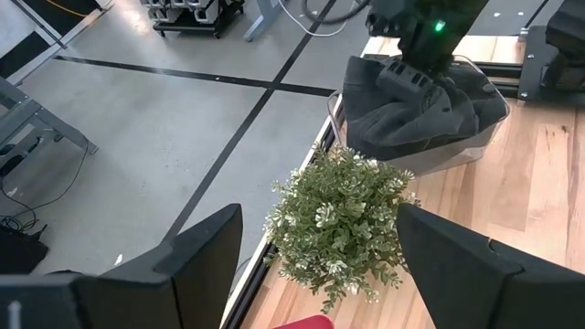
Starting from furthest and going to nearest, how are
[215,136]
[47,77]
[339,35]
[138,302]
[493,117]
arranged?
[47,77] > [339,35] > [215,136] > [493,117] > [138,302]

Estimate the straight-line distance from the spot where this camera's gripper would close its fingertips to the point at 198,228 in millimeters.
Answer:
46

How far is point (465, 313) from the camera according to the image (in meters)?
0.071

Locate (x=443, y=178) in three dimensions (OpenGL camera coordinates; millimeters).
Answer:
(259, -19, -512)

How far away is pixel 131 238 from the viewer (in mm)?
1738

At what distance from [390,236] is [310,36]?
7.847ft

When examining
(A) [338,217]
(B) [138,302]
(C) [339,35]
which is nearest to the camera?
(B) [138,302]

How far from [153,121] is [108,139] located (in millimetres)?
412

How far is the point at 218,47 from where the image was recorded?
2719 mm

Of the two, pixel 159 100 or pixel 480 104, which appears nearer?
pixel 480 104

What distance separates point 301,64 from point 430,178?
1906mm

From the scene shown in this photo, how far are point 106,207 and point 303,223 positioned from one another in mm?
2060

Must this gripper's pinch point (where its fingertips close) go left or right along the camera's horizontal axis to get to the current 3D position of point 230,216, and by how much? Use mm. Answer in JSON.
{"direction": "left", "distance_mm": 30}

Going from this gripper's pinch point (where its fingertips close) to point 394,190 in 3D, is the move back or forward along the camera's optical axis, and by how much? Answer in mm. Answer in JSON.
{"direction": "forward", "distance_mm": 221}

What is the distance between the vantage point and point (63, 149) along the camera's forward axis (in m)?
2.492

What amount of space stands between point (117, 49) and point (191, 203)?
2.620m

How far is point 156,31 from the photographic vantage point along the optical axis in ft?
10.837

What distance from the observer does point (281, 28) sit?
2.612 metres

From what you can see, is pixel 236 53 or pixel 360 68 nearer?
pixel 360 68

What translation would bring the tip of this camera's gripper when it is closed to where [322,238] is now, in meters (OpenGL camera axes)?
(0.018, -0.056, -0.200)

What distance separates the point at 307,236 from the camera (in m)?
0.313

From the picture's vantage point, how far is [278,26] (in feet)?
8.635

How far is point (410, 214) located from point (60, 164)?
2.983 m

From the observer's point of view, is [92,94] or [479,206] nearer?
[479,206]

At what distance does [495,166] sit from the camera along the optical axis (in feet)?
1.631

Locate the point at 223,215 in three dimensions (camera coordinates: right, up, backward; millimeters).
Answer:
(-23, -15, -94)

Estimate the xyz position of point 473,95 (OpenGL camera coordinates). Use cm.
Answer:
(25.9, 10.5, -42.7)
